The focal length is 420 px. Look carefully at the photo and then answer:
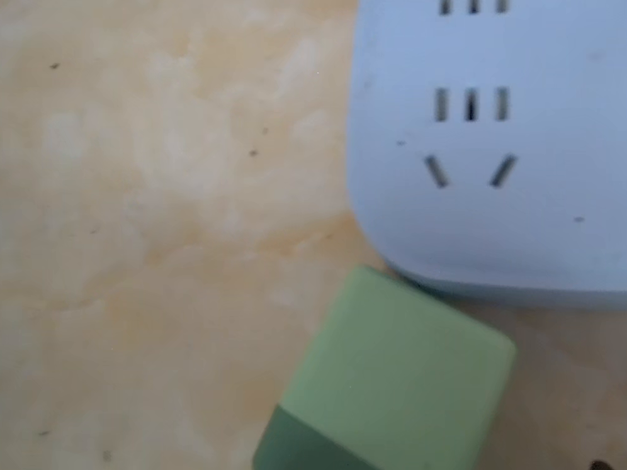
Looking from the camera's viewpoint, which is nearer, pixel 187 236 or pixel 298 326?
pixel 298 326

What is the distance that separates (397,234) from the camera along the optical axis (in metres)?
0.086

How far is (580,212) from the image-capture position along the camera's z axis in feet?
0.234

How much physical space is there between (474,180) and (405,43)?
0.116 ft

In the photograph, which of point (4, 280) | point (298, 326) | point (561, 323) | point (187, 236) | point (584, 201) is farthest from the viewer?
point (4, 280)

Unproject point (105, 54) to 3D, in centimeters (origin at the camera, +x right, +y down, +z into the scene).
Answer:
(-6.7, -5.8, 17.4)

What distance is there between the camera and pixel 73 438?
0.453 feet

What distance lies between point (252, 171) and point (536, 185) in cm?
8.8

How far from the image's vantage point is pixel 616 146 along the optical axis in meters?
0.072

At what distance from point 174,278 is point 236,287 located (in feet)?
0.065

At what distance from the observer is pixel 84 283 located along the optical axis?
15.1cm

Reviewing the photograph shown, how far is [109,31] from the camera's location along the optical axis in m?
0.177

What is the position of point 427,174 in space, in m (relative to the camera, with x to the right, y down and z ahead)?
(0.024, -0.012, 0.085)

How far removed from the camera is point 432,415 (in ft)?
0.257

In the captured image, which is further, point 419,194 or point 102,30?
point 102,30

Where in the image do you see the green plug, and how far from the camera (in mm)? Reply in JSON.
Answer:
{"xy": [389, 416], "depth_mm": 81}

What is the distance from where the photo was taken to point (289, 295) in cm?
12.4

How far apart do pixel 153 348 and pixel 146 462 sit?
2.8 cm
